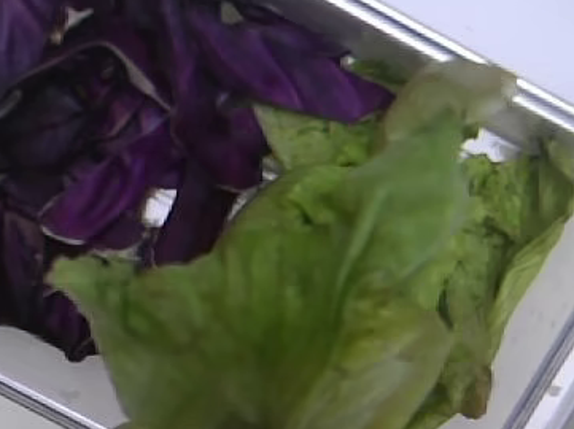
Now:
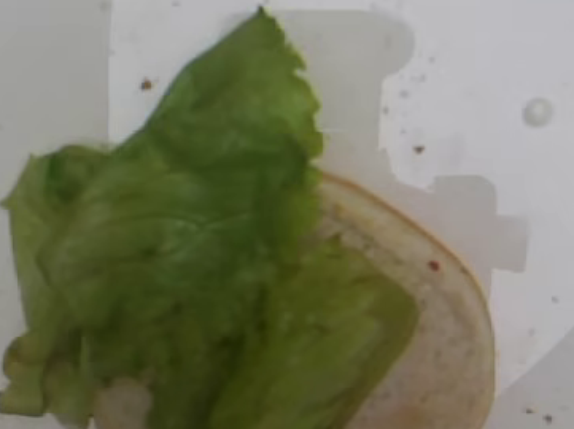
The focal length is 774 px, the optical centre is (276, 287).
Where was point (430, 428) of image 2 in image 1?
out of view
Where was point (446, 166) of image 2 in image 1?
out of view
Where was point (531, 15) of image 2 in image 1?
out of view
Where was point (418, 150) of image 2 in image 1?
out of view
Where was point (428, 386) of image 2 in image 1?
out of view
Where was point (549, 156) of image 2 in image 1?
out of view
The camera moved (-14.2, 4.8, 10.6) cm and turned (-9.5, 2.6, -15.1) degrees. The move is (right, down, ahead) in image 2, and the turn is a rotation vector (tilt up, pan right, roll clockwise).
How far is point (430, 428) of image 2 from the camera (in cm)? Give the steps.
Match in image 1: out of view, so can't triangulate
Depth: about 17.1 cm
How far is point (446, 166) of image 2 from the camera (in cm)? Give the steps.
Match in image 1: out of view, so can't triangulate
Depth: about 16.7 cm
